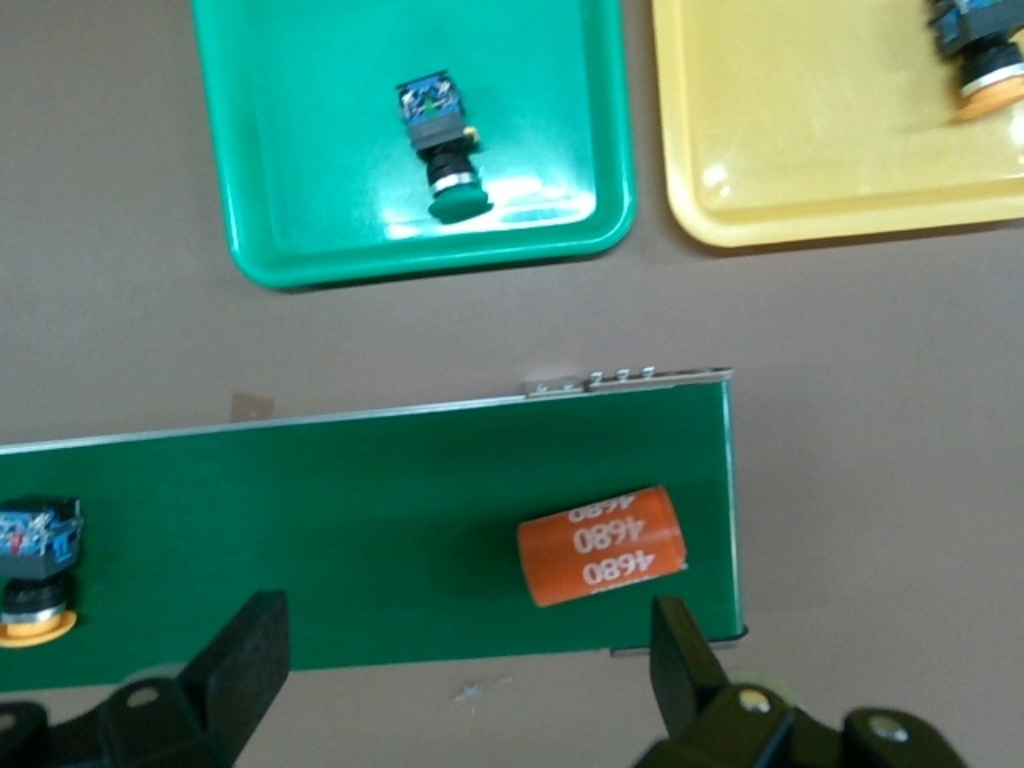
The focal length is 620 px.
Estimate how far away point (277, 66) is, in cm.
39.2
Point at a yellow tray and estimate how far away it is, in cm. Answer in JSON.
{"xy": [799, 159], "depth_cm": 38.2}
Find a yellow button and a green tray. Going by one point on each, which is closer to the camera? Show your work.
Yellow button: pixel (31, 568), depth ≈ 33.7 cm
Green tray: pixel (320, 240), depth ≈ 40.4 cm
Compare the depths: 33.7 < 40.4
Closer to the camera: yellow button
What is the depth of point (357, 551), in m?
0.355
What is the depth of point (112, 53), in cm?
39.6
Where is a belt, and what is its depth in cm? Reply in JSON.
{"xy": [320, 530], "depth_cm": 35.4}
